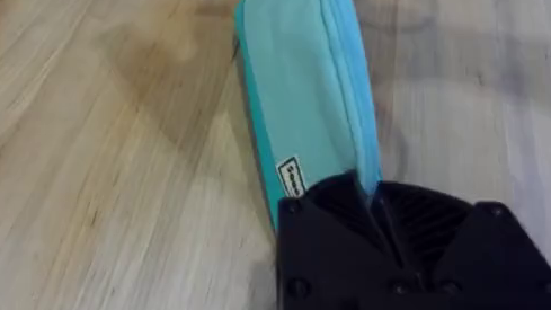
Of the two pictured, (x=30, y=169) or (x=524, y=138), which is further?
(x=524, y=138)

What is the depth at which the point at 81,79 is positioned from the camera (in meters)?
0.32

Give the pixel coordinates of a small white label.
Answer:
(292, 177)

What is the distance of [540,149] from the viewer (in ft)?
1.06

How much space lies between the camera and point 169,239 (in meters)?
0.27

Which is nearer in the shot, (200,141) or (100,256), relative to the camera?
(100,256)

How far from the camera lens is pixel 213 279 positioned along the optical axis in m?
0.26

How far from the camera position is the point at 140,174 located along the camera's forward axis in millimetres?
288

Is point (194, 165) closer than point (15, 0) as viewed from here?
Yes

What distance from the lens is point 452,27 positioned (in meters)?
0.38

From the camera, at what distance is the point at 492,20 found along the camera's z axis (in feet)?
1.28

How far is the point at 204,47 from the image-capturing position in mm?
347

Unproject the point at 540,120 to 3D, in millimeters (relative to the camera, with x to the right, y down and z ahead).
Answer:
(216, -29, 336)

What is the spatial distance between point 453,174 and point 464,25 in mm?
162

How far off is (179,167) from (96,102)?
0.09 metres

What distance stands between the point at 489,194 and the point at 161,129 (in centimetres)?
24.5

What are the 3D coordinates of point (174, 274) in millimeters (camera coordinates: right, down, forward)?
(-64, 75, 258)

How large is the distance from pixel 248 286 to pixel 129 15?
0.26m
